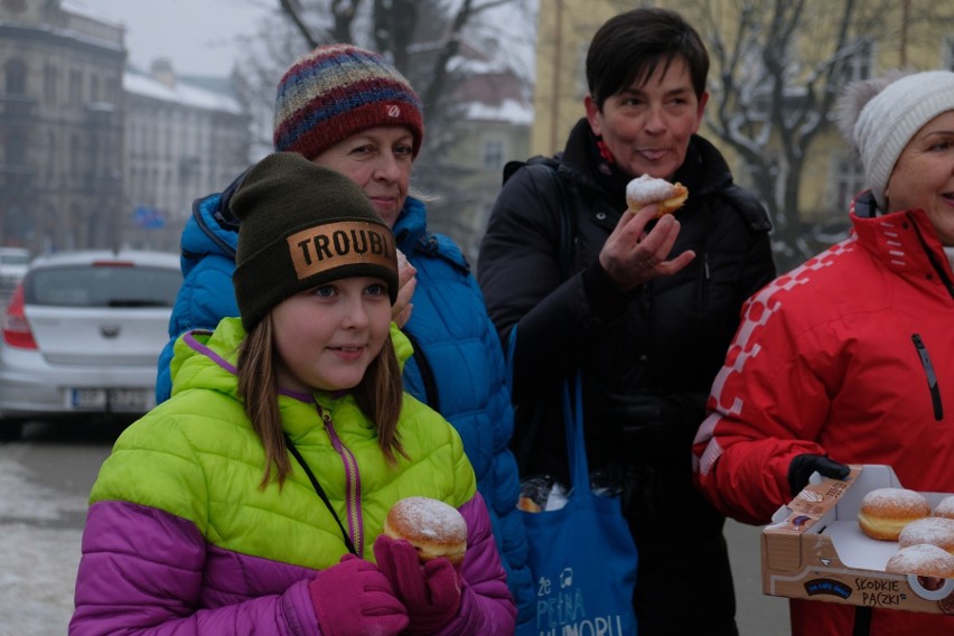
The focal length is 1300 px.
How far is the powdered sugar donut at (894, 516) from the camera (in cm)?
253.3
